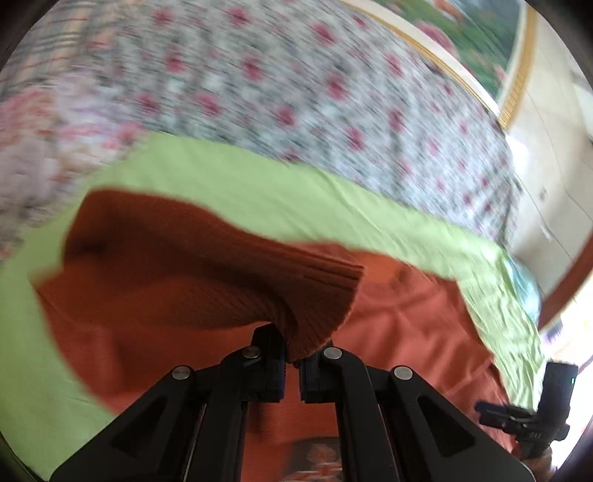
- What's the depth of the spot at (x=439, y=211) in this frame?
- Looks like 54cm.
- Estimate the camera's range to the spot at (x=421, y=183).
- 49cm or so.
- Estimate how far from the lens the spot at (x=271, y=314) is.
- Approximately 9cm.
